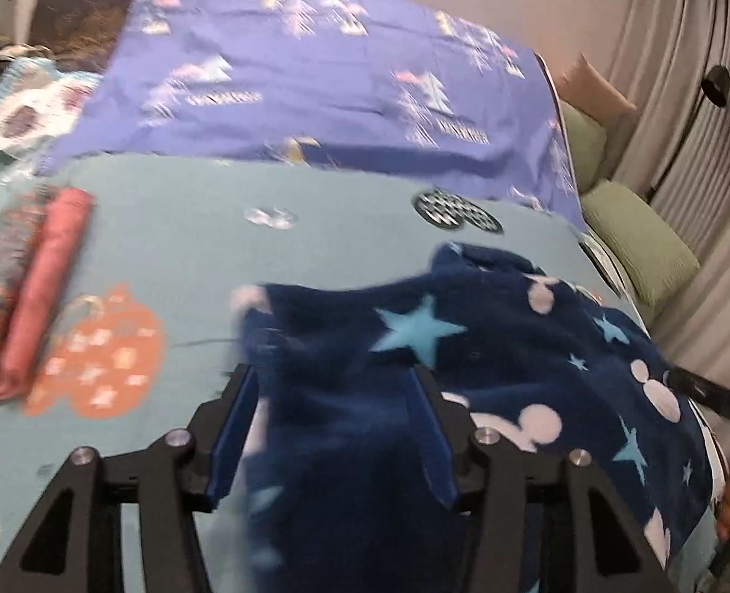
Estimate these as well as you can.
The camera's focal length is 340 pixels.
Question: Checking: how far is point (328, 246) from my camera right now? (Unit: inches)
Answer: approx. 12.0 in

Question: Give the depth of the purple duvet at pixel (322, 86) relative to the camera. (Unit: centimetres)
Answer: approx. 67.2 cm

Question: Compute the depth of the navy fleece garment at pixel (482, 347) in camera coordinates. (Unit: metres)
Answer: approx. 0.211 m

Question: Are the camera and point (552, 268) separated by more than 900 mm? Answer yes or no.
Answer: no

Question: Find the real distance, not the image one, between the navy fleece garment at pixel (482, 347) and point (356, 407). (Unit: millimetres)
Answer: approx. 100 mm

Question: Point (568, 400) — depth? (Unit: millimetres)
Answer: approx. 179 mm

